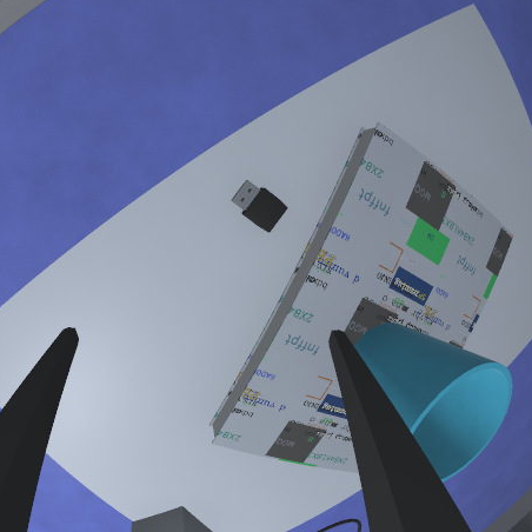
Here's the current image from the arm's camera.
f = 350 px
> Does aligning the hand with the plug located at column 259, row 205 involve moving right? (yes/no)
Yes
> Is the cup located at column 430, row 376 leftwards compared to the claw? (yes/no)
No
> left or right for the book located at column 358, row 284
Right
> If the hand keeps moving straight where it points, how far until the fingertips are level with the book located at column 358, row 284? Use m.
0.083 m
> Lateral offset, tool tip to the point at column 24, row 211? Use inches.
Left 4.2 in
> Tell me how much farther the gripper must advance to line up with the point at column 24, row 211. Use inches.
3.9 in
